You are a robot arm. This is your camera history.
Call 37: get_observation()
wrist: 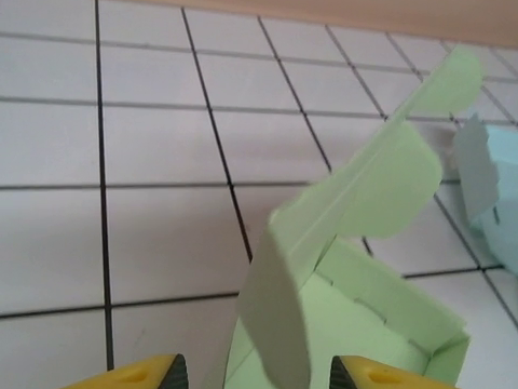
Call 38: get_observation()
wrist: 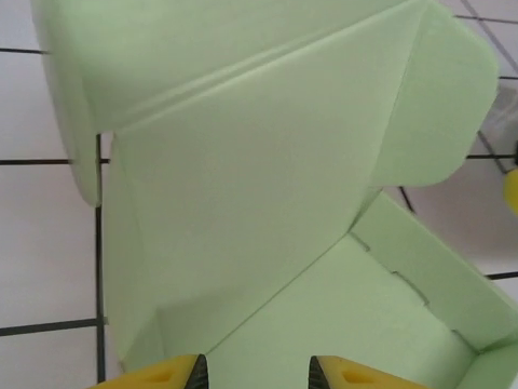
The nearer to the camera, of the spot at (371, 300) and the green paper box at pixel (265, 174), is the green paper box at pixel (265, 174).
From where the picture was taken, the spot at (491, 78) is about 16.3 centimetres away.
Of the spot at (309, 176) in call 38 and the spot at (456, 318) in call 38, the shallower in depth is the spot at (309, 176) in call 38.
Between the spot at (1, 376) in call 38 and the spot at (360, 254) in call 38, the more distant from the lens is the spot at (360, 254) in call 38.
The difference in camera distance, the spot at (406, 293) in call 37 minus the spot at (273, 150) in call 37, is -11.8 centimetres.
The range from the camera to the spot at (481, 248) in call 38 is 28.3 centimetres.
